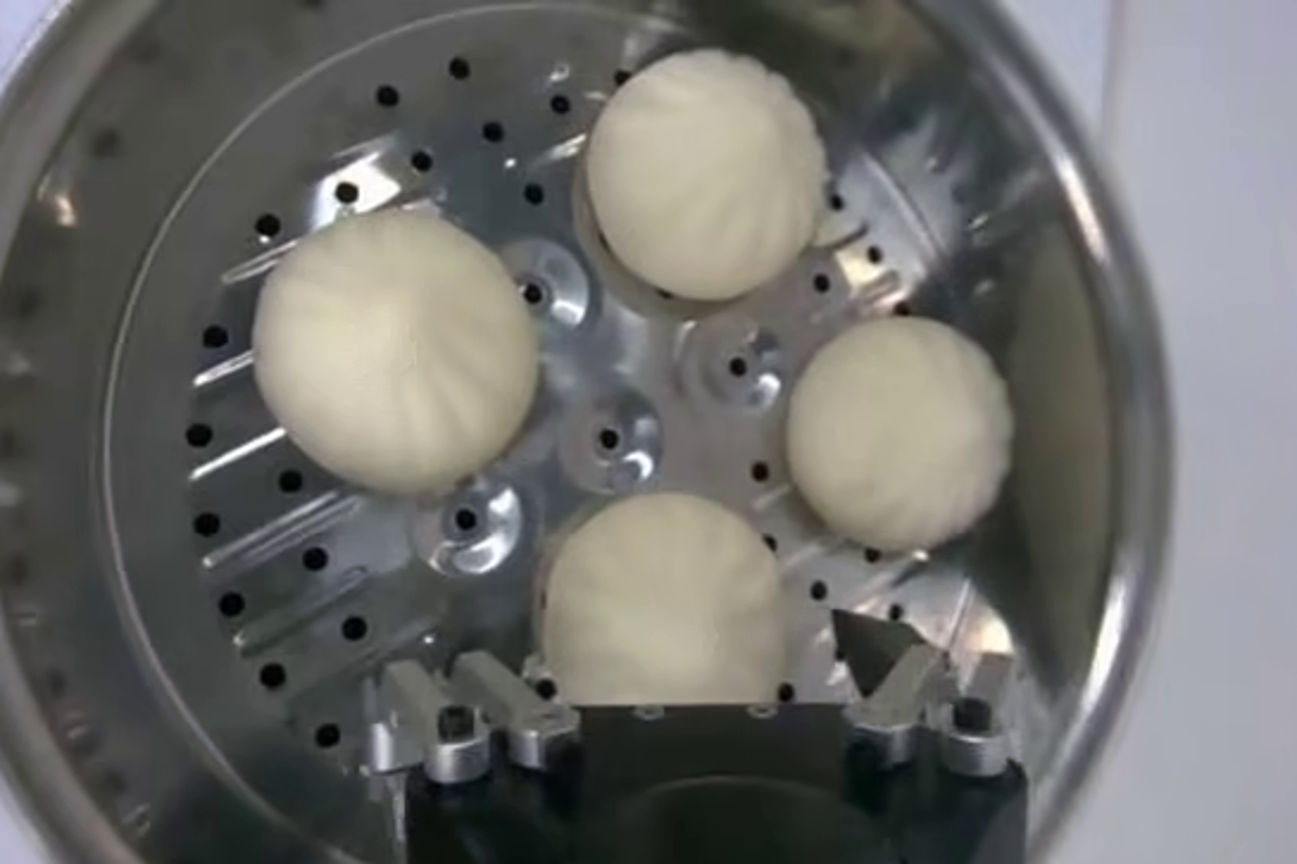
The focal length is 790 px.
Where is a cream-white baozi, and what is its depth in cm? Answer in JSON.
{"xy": [705, 153], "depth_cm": 22.2}
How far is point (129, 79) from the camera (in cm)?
17.2
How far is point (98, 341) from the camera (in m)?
0.197
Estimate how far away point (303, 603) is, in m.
0.224
